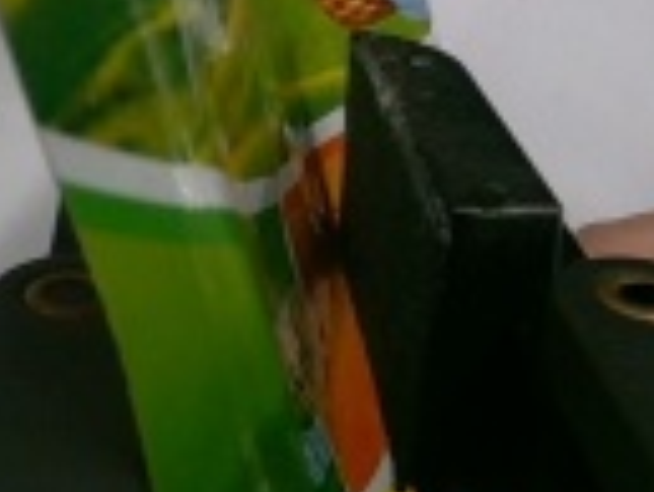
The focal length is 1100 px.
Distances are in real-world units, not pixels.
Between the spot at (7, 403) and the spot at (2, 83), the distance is 8.5 inches.
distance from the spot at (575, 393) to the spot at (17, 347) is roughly 1.4 inches
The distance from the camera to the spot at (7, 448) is 2.5 inches.
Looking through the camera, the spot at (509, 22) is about 14.5 inches away.
